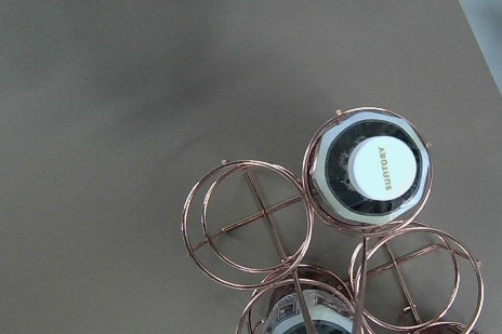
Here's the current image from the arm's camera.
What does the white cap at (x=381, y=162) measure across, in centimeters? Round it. 4
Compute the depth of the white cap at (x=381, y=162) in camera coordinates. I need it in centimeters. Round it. 27
